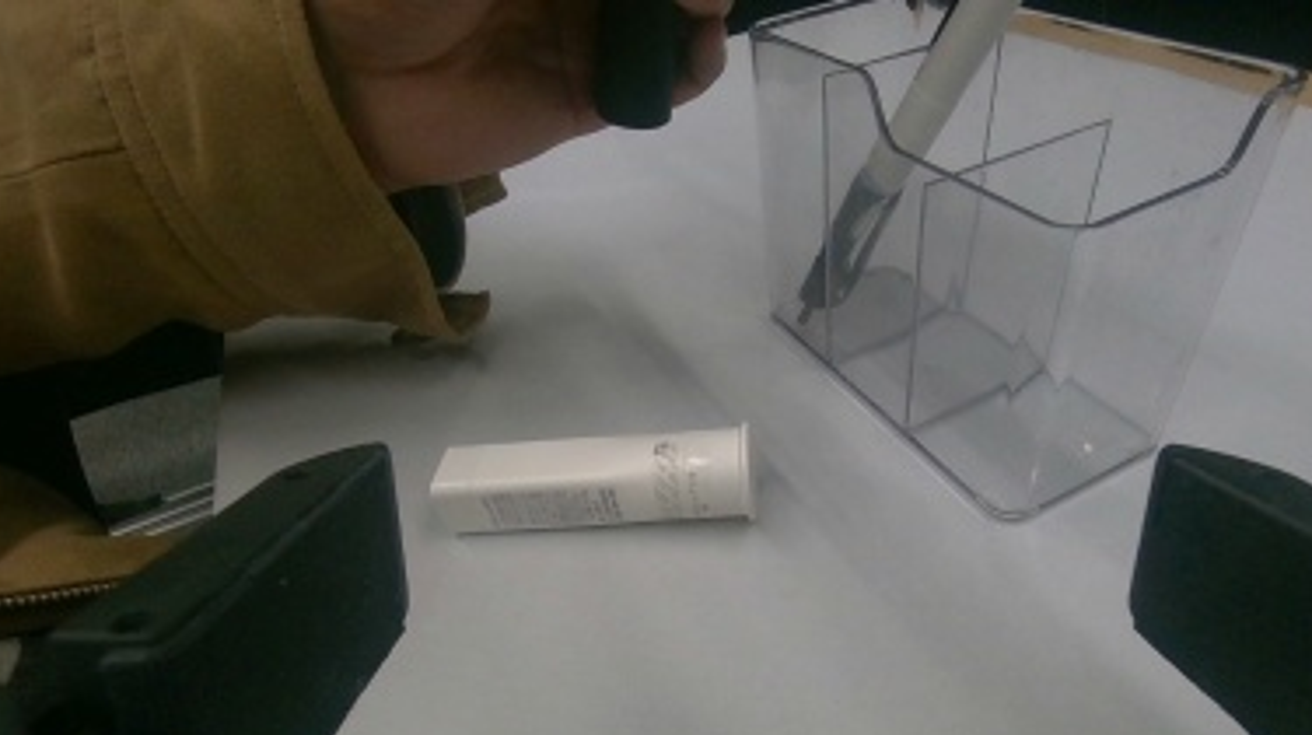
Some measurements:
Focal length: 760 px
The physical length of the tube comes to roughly 9 centimetres.
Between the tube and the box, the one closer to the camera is the box.
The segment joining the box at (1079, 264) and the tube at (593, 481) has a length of 12 centimetres.
